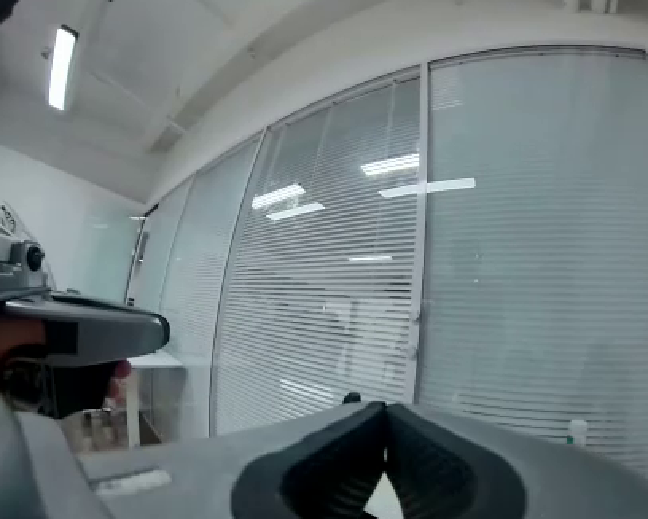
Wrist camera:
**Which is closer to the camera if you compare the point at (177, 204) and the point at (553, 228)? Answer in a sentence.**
Checking the point at (177, 204) against the point at (553, 228), the one with less depth is the point at (553, 228).

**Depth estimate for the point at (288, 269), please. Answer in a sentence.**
The point at (288, 269) is at a depth of 1.047 metres.

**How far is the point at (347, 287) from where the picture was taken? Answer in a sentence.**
The point at (347, 287) has a depth from the camera of 0.837 metres.

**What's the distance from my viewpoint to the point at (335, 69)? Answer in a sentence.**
The range from the camera to the point at (335, 69) is 1.389 metres.

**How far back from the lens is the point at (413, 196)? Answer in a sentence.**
Seen from the camera, the point at (413, 196) lies at a depth of 0.782 metres.

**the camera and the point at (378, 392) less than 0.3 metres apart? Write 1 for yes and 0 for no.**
0

